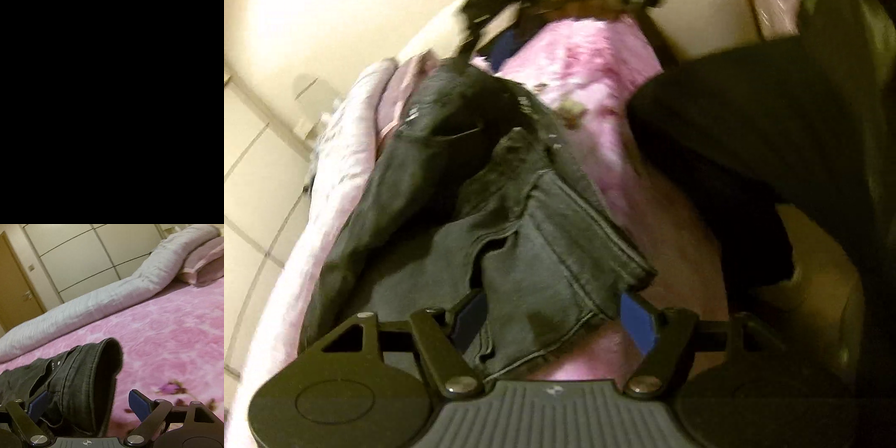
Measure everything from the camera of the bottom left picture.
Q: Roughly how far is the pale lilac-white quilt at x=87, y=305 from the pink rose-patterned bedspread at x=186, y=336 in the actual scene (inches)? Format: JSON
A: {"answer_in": 22.7}
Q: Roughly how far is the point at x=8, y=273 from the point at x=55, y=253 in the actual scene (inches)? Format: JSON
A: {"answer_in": 32.1}
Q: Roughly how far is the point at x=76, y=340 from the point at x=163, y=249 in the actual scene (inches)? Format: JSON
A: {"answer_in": 29.9}
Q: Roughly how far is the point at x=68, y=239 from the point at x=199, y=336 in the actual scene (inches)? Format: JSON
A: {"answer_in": 88.4}
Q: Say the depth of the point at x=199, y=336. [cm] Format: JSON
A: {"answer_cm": 41.4}
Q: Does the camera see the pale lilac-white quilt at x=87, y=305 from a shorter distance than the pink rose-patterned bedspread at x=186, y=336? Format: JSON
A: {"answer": false}
